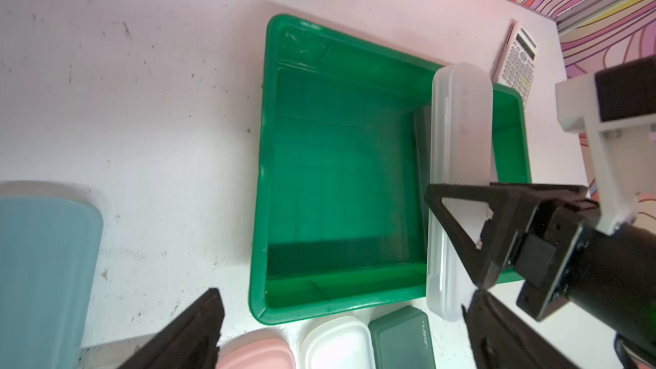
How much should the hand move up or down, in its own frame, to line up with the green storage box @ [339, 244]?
12.1 centimeters down
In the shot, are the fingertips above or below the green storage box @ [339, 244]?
below
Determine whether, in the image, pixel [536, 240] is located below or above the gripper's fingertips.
above
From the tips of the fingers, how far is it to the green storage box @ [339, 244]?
19.5 centimeters
